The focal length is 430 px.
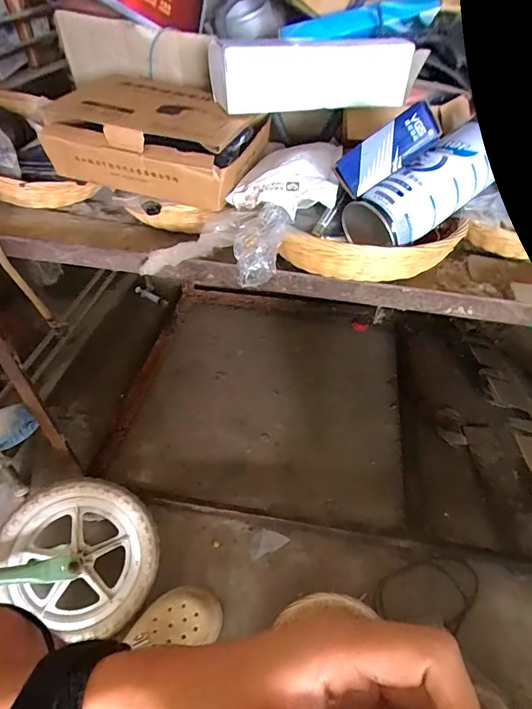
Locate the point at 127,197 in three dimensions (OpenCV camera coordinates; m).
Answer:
(-0.144, -0.163, 0.445)

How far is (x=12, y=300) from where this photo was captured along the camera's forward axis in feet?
3.680

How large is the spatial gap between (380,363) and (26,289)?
947 millimetres

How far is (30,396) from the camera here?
69.6 cm

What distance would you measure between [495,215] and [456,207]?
5.7 centimetres

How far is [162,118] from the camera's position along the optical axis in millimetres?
444

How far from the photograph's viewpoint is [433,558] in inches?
31.84

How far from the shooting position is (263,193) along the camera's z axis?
40.4 cm

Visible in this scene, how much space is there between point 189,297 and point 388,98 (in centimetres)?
94.9

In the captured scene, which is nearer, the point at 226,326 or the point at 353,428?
the point at 353,428

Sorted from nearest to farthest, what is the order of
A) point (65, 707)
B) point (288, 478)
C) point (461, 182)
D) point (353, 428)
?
point (65, 707) → point (461, 182) → point (288, 478) → point (353, 428)

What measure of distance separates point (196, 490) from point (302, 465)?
0.242 metres

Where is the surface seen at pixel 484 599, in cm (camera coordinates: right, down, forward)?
(39.5, 44.2, 77.7)

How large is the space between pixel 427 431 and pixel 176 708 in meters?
0.971

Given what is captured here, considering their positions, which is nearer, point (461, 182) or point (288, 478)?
point (461, 182)

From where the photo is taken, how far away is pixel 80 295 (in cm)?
102.5

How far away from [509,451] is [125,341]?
3.449ft

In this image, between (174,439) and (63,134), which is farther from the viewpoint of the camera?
(174,439)

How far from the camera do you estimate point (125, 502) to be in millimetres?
744

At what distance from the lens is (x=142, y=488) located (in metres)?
0.905

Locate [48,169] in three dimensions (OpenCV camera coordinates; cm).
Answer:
(-25.1, -21.4, 49.7)

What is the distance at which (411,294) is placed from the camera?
0.420m

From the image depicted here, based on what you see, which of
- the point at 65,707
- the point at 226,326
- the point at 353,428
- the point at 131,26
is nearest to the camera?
the point at 65,707
